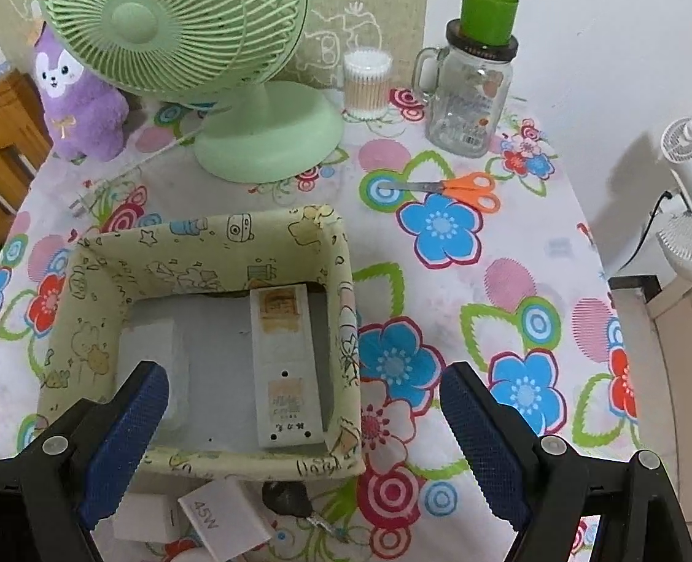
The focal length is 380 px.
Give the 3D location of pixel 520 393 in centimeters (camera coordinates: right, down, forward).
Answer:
(14.3, 9.1, 27.4)

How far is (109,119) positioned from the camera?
36.4 cm

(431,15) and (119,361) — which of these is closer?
(119,361)

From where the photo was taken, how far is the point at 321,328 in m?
0.28

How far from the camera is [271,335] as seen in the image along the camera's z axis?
0.877ft

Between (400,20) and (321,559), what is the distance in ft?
1.78

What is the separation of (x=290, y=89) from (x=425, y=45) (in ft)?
0.60

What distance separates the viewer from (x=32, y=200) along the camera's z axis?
0.37 m

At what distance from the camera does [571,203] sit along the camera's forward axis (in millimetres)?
367

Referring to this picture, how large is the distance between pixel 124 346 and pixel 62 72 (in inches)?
13.33

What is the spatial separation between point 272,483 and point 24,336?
11.69 inches

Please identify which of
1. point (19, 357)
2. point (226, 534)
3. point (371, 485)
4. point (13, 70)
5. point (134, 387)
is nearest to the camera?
point (134, 387)

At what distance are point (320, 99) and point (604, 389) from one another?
0.43 metres

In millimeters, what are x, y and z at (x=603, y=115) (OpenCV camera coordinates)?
(445, -268, 484)

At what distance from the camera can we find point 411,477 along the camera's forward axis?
24.6 centimetres

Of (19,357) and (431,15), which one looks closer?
(19,357)

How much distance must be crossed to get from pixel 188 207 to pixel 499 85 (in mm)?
337

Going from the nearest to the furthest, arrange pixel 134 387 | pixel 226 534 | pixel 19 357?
pixel 134 387
pixel 226 534
pixel 19 357

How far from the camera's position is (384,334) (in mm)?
300

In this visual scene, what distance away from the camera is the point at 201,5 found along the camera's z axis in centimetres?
16.7

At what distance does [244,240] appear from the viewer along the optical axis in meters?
0.24

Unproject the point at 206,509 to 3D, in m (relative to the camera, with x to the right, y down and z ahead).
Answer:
(-0.089, 0.157, 0.210)

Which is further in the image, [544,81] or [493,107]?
[544,81]
